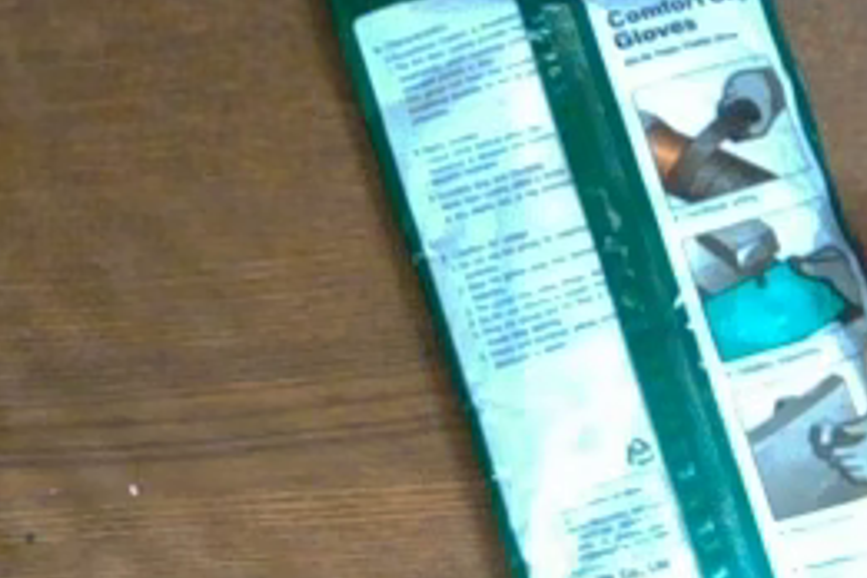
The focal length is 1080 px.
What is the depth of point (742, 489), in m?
0.32
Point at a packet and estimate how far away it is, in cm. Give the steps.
Location: (582, 97)
Opposite edges: (451, 364), (847, 239)
Size in pixels = sqrt((847 - 451)^2 + (364 - 239)^2) = 415 px
True size: about 12.7 cm
Depth = focal length * true size / size in pixels = 1080 * 12.7 / 415 = 33.1 cm
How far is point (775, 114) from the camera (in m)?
0.34
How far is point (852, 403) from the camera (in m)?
0.32
